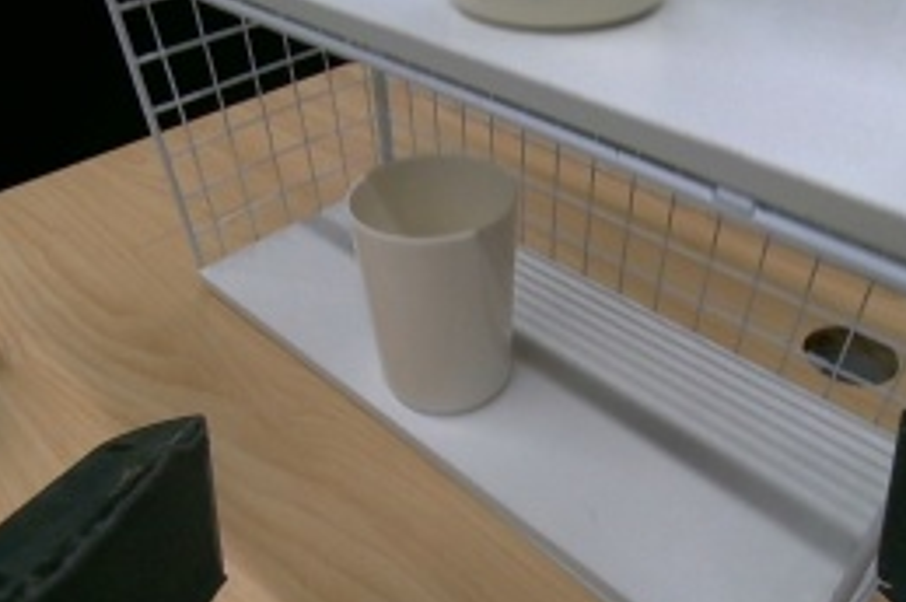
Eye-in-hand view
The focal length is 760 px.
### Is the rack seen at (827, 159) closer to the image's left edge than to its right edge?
no

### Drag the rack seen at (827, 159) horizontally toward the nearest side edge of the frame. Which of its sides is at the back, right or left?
left

